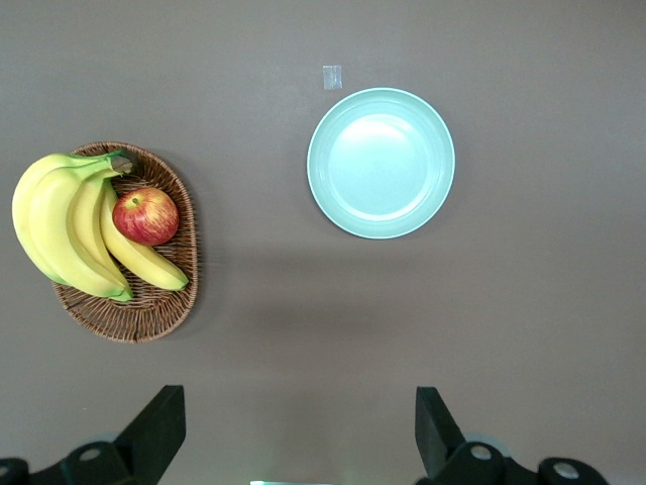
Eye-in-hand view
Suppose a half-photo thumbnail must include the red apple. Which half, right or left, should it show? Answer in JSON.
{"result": "left"}
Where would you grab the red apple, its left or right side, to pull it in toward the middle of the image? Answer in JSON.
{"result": "right"}
